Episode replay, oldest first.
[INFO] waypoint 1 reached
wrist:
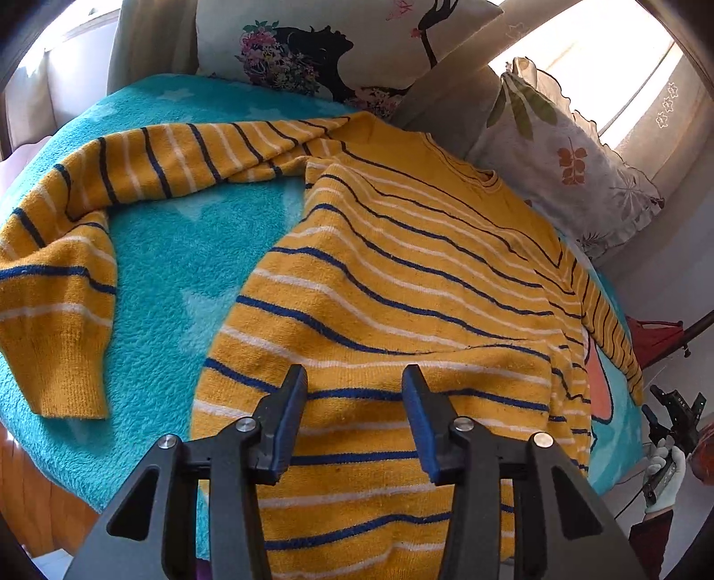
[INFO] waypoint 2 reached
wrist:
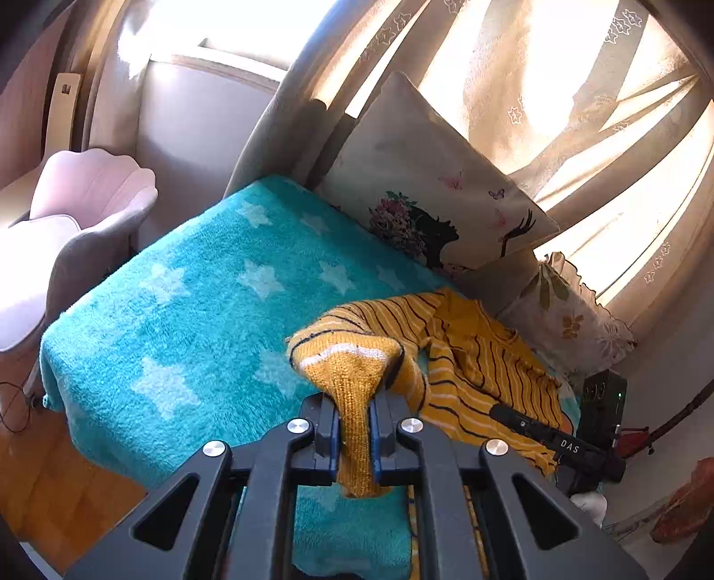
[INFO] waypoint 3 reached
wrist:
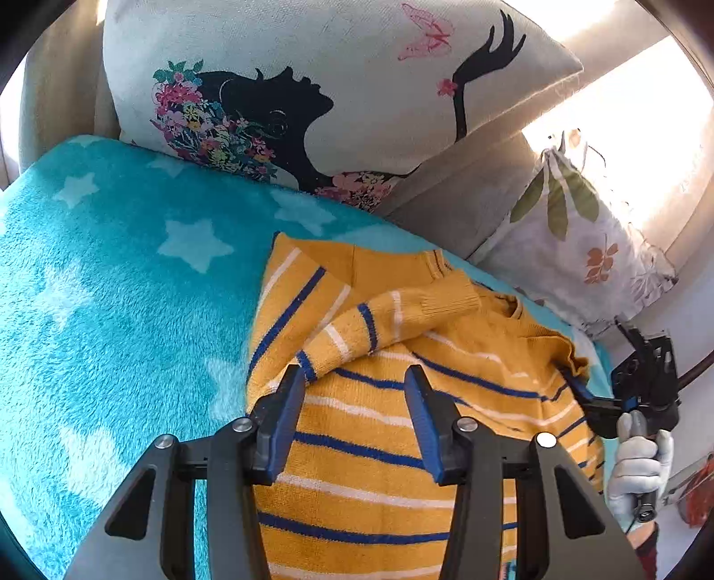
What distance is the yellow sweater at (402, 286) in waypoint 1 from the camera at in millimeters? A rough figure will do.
196
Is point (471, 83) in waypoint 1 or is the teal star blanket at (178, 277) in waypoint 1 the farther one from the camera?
point (471, 83) in waypoint 1
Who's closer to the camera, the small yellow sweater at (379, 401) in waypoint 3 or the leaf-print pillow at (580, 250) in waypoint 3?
small yellow sweater
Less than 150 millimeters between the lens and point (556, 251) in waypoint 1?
no
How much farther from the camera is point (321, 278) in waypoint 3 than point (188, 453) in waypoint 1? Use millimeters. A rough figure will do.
119
